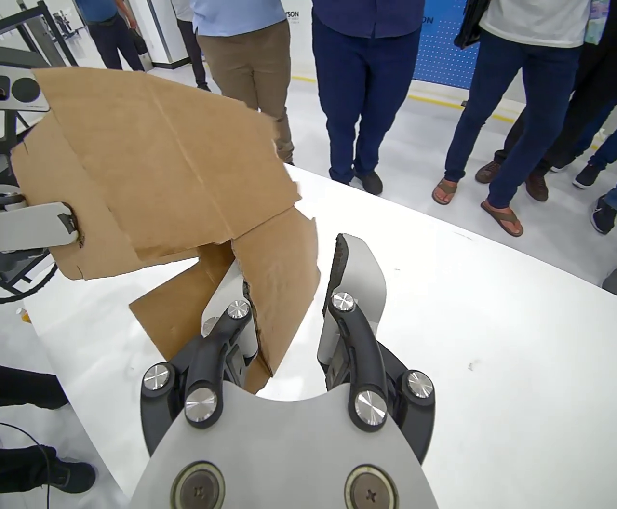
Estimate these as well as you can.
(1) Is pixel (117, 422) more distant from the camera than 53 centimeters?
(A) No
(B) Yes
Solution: (A) No
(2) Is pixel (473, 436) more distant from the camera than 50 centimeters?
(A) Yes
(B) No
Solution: (B) No
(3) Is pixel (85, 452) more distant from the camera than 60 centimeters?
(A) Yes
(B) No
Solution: (A) Yes
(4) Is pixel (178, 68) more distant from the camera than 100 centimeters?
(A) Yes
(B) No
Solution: (A) Yes
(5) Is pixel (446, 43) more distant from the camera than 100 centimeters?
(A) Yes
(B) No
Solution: (A) Yes
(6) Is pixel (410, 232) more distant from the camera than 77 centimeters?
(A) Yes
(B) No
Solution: (B) No
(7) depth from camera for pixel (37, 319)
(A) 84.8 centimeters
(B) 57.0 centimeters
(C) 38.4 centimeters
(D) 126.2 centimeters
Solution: (C) 38.4 centimeters
